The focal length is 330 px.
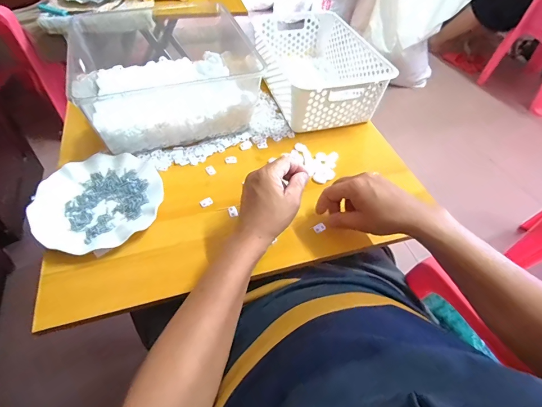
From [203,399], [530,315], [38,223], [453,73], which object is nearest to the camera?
[203,399]

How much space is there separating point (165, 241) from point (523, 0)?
219.5 cm

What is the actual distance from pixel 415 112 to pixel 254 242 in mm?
1626

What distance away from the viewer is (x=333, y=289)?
1.681 ft

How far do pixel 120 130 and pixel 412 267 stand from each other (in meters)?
0.521

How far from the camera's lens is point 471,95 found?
1661 millimetres

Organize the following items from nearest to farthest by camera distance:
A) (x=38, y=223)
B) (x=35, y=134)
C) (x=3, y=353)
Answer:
(x=38, y=223), (x=3, y=353), (x=35, y=134)

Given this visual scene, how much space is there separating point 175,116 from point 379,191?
0.344 metres

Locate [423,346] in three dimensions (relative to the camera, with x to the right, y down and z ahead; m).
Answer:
(0.126, 0.118, 0.285)

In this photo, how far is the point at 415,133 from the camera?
67.17 inches

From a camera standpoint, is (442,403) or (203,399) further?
(203,399)

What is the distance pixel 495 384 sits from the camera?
0.773 ft

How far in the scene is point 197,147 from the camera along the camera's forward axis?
589 mm

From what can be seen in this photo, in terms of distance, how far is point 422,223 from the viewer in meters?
0.395

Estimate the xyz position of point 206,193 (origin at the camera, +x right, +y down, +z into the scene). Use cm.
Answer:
(-10.7, -1.7, 53.2)

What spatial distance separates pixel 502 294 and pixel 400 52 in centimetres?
145.5

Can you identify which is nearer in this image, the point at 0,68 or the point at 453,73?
the point at 0,68

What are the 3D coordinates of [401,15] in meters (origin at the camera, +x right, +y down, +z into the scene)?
(0.584, -0.844, 1.443)

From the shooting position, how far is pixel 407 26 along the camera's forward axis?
1.448 meters

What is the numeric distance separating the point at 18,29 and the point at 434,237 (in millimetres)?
1257

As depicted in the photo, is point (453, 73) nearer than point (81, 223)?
No

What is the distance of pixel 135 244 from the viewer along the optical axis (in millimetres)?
467

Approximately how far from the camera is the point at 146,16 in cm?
93.4
